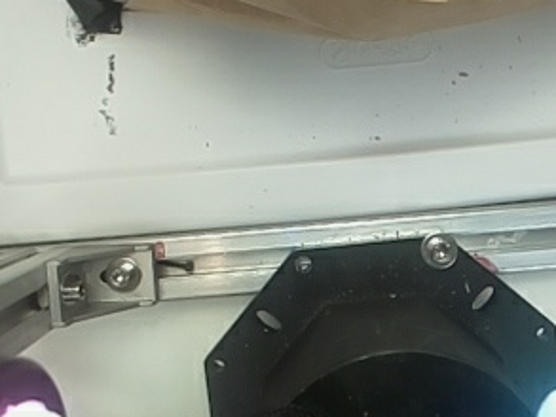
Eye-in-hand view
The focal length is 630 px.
How far does the camera sit from the aluminium rail at pixel (467, 234)? (Unit: centimetres) Answer in a sentence. -> The distance from the camera to the aluminium rail at pixel (467, 234) is 28.5 centimeters.
Quick check: how far is the point at (141, 74) from the aluminium rail at pixel (467, 234)? (Unit: centimetres) Answer in a sentence. -> The estimated distance from the aluminium rail at pixel (467, 234) to the point at (141, 74) is 16.7 centimeters.
Can you tell how far the point at (175, 126) is from the camera? (Unit: centimetres) Answer in a sentence. -> The depth of the point at (175, 126) is 28.7 centimeters.
Please tell me the depth of the white board at pixel (370, 110) as seen from the camera. (Unit: centimetres) Answer in a sentence. -> Measured from the camera, the white board at pixel (370, 110) is 28.6 centimeters away.
Estimate the camera's range to the point at (141, 74). (Unit: centimetres) Answer in a sentence. -> The camera's distance to the point at (141, 74) comes out to 28.7 centimeters.
